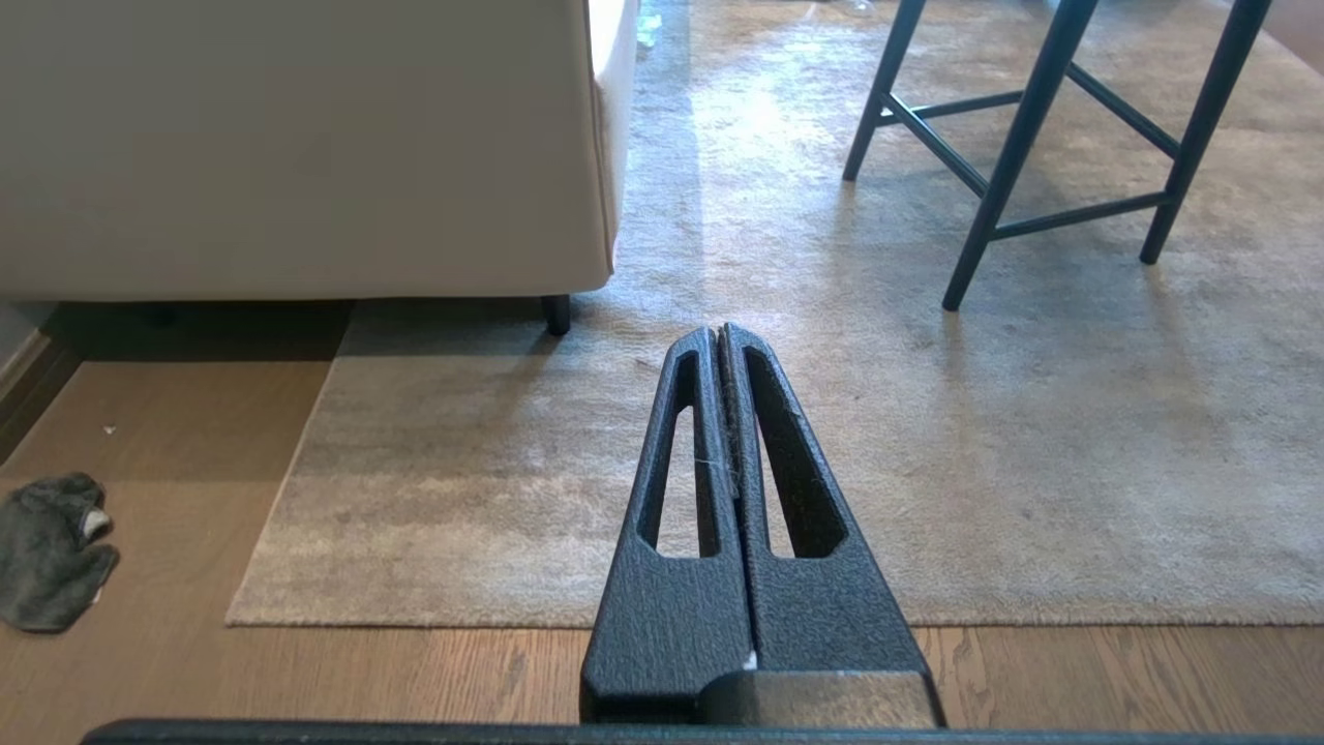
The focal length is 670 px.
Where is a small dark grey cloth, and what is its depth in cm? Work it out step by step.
Position in the image: (57, 567)
Edge pixels: (59, 477), (59, 630)
Apparent size = 630 - 477 = 153 px
Actual size ≈ 19.2 cm
Depth = focal length × actual size / apparent size = 670 × 19.2 / 153 = 84.1 cm
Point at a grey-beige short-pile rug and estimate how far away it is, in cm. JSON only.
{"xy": [1069, 430], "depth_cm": 90.0}
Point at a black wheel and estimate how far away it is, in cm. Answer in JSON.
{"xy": [559, 329], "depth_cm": 102.0}
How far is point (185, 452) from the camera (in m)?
0.909
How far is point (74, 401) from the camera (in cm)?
96.7
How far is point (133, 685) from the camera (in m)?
0.723
